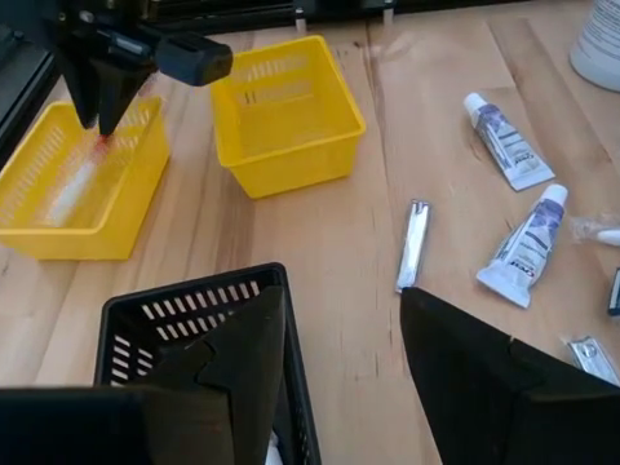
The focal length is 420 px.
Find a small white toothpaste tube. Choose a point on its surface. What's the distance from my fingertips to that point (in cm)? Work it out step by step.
Where the fingertips would meet: at (345, 309), depth ≈ 11.0 cm
Small white toothpaste tube: at (526, 169), depth ≈ 33.7 cm
Ahead = object depth − fingertip depth = 33.7 − 11.0 = 22.7 cm
Right of the fingertips ≈ 16.8 cm
Down from the fingertips ≈ -7.3 cm
Total distance = √(ahead² + right² + down²) = √(22.7² + 16.8² + (-7.3)²) = 29.2 cm
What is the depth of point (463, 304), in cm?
28.1
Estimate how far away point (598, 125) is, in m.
0.364
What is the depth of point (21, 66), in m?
2.318
